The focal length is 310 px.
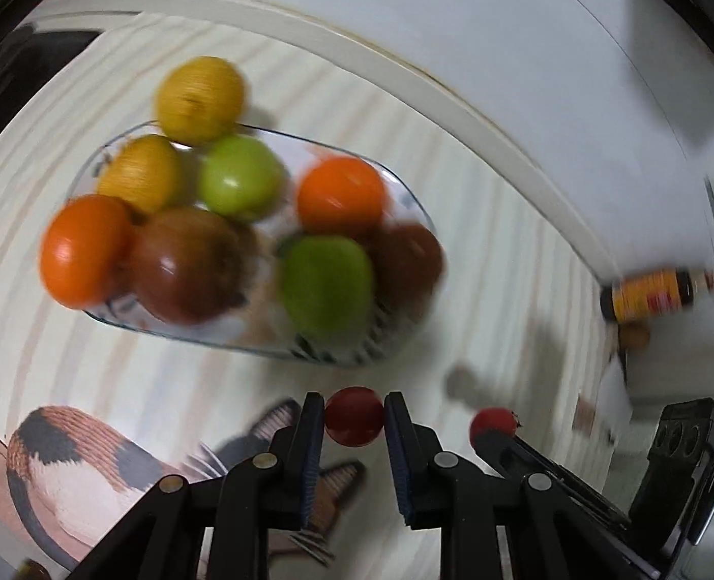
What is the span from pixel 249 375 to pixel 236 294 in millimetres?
66

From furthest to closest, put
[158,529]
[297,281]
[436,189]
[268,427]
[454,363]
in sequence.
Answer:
[436,189] > [454,363] > [268,427] > [297,281] > [158,529]

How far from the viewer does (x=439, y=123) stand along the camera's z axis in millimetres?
327

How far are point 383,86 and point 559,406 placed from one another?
0.445 meters

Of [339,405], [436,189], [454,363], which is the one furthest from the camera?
[436,189]

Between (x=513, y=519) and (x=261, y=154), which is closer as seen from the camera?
(x=513, y=519)

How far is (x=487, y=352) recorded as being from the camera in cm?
28.3

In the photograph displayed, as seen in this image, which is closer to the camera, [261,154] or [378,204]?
[261,154]

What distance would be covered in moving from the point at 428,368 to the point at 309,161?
194 mm

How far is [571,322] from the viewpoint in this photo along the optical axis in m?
0.361

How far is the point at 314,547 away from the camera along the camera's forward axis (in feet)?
0.597

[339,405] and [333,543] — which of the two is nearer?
[339,405]

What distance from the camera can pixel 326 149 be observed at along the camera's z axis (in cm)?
23.0

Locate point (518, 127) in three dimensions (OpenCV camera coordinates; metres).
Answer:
(0.187, -0.194, 0.294)

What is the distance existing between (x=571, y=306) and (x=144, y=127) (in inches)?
21.28

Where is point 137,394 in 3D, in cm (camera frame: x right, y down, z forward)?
(-14.9, 6.7, 16.4)

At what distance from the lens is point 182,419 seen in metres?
0.173

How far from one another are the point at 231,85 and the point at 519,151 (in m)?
0.323

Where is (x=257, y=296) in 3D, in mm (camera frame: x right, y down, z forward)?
(-67, 4, 204)

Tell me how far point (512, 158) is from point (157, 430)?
0.445m

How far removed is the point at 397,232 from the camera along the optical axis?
0.200m

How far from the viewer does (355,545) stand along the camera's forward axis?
0.194 metres

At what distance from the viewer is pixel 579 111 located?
229 mm
